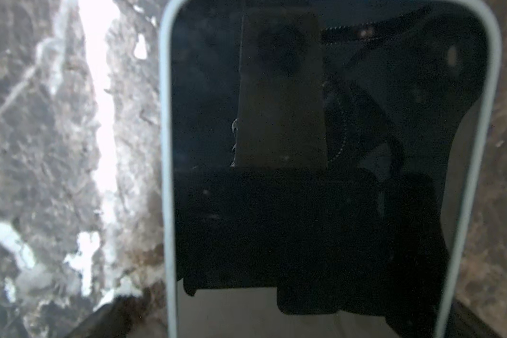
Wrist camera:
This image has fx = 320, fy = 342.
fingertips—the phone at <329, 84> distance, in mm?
About 66 mm.
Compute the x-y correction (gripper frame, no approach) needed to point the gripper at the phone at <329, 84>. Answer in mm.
Right 13 mm; up 64 mm.
